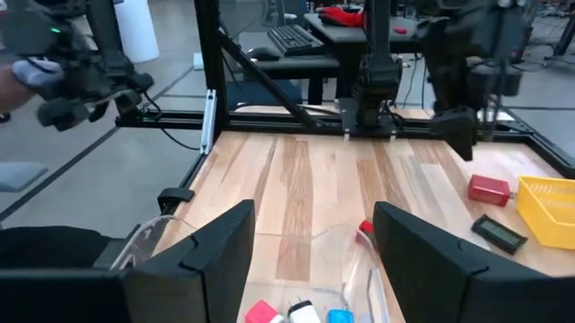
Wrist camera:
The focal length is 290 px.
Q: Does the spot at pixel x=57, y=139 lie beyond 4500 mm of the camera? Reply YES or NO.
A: NO
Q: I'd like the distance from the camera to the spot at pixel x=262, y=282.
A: Somewhere near 385 mm.
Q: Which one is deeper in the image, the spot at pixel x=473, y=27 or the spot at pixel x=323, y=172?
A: I think the spot at pixel x=323, y=172.
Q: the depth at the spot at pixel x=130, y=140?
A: 2412 mm or so.
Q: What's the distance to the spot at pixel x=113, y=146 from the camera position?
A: 2331 mm.
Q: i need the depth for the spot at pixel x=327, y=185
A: 556 mm.
